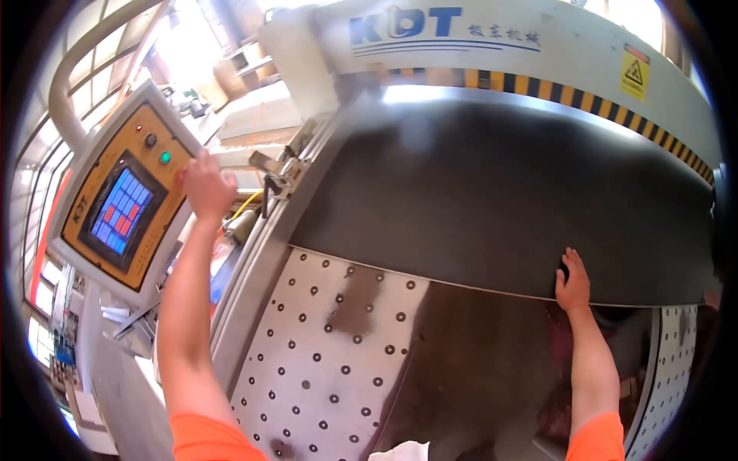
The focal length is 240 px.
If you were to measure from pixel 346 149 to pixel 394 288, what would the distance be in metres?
0.532

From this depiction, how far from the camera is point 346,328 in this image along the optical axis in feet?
1.638

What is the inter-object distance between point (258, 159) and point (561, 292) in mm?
880

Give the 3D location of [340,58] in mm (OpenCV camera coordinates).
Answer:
(-113, -622, 724)

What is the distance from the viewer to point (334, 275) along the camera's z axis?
1.914 feet

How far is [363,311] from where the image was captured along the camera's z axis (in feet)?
1.685

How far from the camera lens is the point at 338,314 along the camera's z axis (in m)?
0.523

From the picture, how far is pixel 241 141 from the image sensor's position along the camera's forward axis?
4.044ft

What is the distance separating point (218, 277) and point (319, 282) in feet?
1.329

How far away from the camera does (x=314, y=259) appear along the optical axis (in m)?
0.625

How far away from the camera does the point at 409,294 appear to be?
0.510 metres

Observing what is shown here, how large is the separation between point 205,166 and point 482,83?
0.923 metres

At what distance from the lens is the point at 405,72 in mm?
780

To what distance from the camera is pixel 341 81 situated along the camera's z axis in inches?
32.85

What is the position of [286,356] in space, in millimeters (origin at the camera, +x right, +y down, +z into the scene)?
(-208, 329, 489)

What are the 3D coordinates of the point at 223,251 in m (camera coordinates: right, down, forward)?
(-0.567, 0.107, 0.776)
